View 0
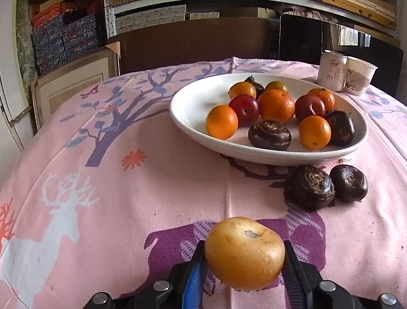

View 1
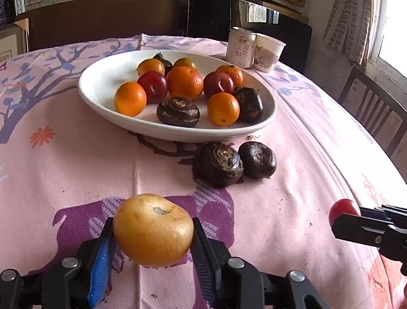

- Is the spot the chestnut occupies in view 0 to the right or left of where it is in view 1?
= right
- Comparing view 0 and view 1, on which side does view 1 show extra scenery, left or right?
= right
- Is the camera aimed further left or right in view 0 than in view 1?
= left
